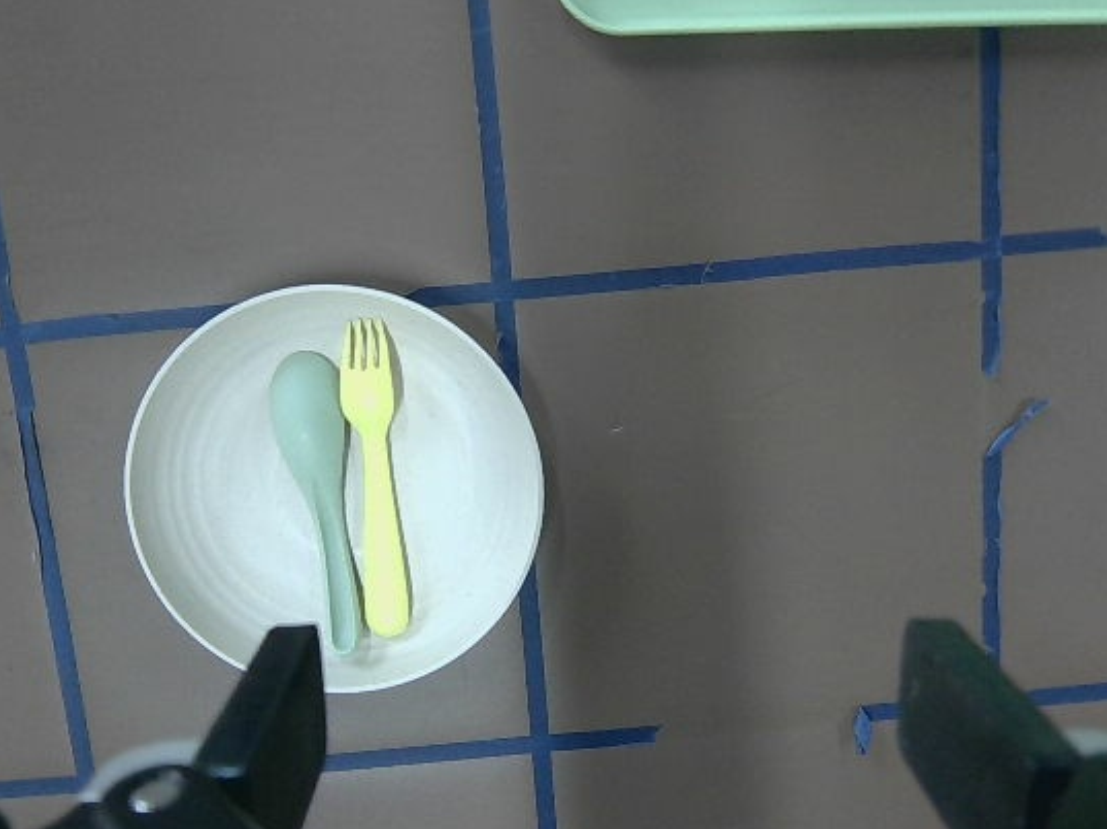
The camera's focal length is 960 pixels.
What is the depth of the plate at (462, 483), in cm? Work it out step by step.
Actual span ≈ 19.5 cm
Opposite edges: (130, 431), (536, 541)
Apparent span = sqrt((536 - 130)^2 + (541 - 431)^2) = 421 px
Distance from the camera = focal length * actual span / apparent span = 960 * 19.5 / 421 = 44.5 cm
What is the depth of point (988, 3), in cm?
44.9
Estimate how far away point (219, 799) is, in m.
0.10
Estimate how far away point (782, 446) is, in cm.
48.2
